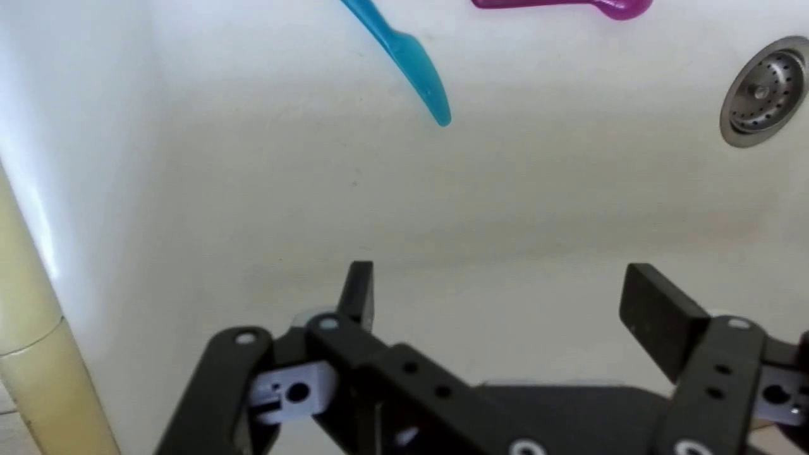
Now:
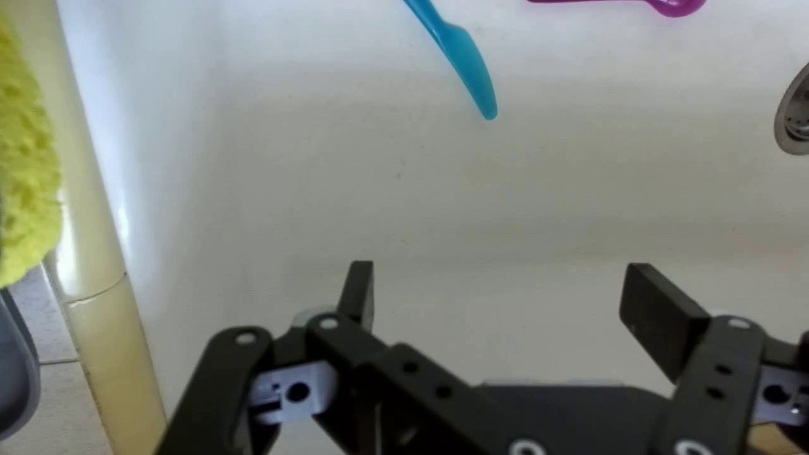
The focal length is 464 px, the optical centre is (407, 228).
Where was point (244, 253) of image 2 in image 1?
[200, 270]
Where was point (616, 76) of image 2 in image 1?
[568, 79]
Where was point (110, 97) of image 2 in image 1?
[29, 142]
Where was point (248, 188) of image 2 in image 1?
[200, 205]
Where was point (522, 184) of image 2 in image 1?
[480, 187]
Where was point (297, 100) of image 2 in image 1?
[245, 114]
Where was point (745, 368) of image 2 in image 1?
on the gripper
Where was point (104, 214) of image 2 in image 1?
[33, 263]
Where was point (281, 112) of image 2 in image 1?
[229, 127]
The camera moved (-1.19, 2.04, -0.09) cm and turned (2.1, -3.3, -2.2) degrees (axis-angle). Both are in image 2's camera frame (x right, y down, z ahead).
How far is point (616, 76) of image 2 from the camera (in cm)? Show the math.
Match in image 1: (568, 79)
Lens distortion: small
With the camera's turn undone = (568, 79) rotated by (-2.1, 3.3, 2.2) degrees = (602, 101)
Parallax in y = 101 − 76 = 25 px
Pixels from centre = 101 − 228 = -127 px
Depth = (focal length × move down − pixels from centre × move ahead) / parallax = (464 × 2.04 − (-127) × (-0.09)) / 25 = (946.56 − 11.43) / 25 = 935.13 / 25 = 37.4 cm
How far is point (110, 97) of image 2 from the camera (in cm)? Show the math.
Match in image 1: (29, 142)
Lens distortion: small
With the camera's turn undone = (29, 142) rotated by (-2.1, 3.3, 2.2) degrees = (77, 150)
Parallax in y = 150 − 97 = 53 px
Pixels from centre = 150 − 228 = -78 px
Depth = (focal length × move down − pixels from centre × move ahead) / parallax = (464 × 2.04 − (-78) × (-0.09)) / 53 = (946.56 − 7.02) / 53 = 939.54 / 53 = 17.7 cm
